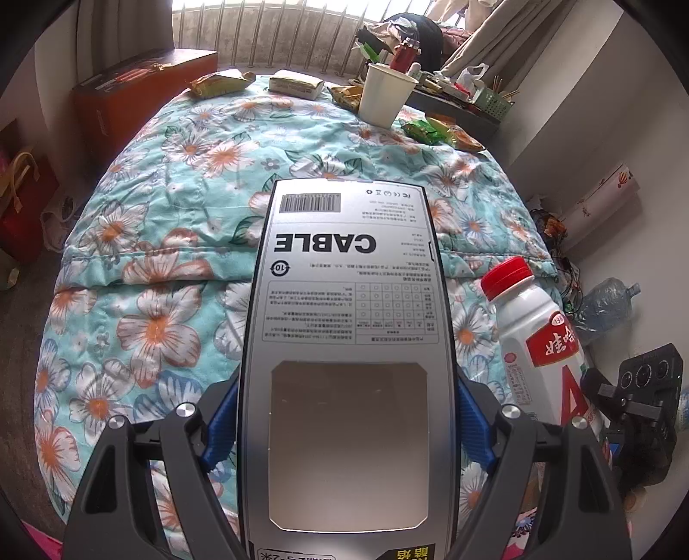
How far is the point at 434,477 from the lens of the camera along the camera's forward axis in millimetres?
67

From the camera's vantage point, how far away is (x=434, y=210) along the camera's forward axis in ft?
0.86

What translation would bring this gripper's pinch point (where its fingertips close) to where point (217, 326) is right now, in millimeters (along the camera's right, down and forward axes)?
(-82, -11, 27)

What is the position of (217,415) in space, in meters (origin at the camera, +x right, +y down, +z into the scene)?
(-0.041, 0.040, 0.071)

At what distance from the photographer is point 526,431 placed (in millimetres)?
58

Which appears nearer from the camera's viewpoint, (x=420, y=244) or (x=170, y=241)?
(x=420, y=244)

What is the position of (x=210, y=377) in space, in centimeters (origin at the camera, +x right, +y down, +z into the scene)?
(-8.2, 5.4, 14.2)

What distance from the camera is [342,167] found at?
24.0 centimetres

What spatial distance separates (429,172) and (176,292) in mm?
295

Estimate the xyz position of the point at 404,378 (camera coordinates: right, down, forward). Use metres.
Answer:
(0.020, 0.030, 0.084)

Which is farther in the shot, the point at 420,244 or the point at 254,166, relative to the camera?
the point at 254,166

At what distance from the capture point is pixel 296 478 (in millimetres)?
63

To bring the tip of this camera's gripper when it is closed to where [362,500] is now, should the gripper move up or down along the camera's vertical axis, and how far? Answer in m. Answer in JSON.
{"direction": "down", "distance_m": 0.028}

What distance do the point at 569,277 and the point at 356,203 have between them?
154.8 centimetres

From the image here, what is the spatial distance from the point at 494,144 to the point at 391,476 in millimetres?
1518

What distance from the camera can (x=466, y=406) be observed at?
8.0cm

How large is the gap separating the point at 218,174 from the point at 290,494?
237mm

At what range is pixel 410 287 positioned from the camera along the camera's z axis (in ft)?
0.33

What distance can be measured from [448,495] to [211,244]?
19.9 centimetres

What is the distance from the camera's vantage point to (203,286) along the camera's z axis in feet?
0.54

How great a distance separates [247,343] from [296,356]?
0.02 meters

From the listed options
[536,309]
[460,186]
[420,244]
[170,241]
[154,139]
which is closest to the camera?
[420,244]

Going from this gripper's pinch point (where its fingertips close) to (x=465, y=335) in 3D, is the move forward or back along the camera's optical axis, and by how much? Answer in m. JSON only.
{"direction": "forward", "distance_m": 0.081}

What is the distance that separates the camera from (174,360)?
13.8cm

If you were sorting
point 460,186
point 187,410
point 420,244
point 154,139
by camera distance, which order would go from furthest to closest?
point 460,186, point 154,139, point 420,244, point 187,410

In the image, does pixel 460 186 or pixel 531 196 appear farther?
pixel 531 196

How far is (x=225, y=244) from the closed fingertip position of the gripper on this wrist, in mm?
120
